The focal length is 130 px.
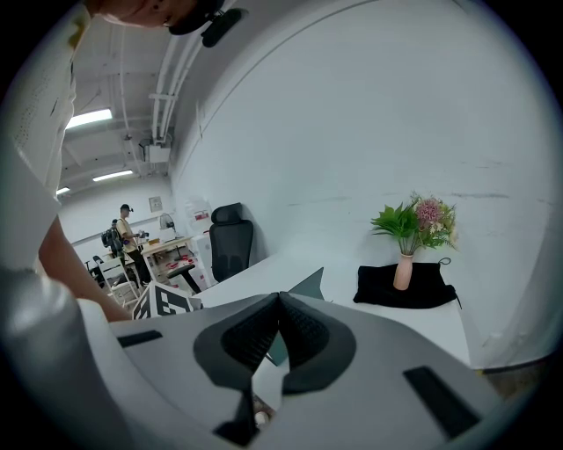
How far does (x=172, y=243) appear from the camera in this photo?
213.2cm

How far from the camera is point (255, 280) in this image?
58.7 centimetres

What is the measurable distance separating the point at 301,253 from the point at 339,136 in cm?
61.7

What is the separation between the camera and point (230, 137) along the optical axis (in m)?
0.960

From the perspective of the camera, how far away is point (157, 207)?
3591 mm

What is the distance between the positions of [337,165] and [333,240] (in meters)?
0.337

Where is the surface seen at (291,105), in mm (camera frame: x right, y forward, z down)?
(58, 552, -643)

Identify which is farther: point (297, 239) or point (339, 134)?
point (297, 239)

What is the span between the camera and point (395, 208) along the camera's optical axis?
39.9 centimetres

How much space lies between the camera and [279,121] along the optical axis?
0.630 m

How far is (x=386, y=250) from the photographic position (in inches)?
17.66

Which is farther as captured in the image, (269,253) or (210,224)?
(210,224)

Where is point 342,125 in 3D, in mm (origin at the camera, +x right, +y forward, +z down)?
(256, 440, -422)

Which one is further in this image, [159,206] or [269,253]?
[159,206]

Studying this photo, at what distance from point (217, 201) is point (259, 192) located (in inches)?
28.82

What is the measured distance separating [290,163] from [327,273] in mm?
569

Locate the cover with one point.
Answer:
(303, 286)

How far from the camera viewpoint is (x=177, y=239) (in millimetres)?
2359
